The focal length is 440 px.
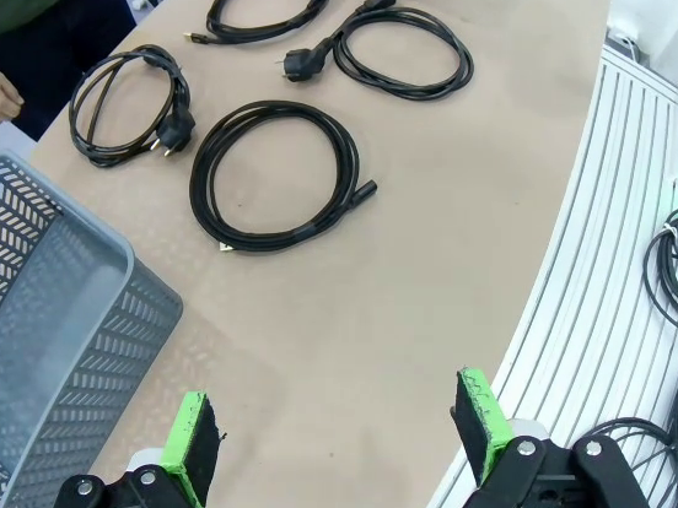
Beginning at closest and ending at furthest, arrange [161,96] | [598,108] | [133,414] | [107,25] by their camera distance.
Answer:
1. [133,414]
2. [161,96]
3. [107,25]
4. [598,108]

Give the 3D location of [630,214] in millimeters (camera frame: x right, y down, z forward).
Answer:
(465, -68, 602)

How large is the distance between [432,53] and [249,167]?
26.3cm

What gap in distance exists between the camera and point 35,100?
0.582 metres

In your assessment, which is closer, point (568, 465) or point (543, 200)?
point (568, 465)

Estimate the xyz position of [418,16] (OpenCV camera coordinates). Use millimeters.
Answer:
(102, -311, 518)

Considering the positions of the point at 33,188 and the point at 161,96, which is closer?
the point at 33,188

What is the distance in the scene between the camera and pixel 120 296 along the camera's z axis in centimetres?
28.6

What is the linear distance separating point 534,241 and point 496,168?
0.087 m

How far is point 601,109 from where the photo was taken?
661mm

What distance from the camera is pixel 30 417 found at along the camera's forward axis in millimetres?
363

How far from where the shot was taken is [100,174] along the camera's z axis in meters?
0.454

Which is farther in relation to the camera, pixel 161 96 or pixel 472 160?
pixel 161 96

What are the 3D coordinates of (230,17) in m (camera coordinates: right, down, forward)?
(-0.145, -0.317, 0.526)

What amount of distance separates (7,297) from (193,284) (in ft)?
0.778

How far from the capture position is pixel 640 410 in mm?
506

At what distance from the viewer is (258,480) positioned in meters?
0.351

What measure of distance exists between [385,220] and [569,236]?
0.336 meters

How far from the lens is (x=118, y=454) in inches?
14.05

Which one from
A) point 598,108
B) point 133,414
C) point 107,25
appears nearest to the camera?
point 133,414

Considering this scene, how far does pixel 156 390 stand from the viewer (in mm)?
377

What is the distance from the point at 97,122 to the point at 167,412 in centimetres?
35.8

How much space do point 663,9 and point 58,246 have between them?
1.434m
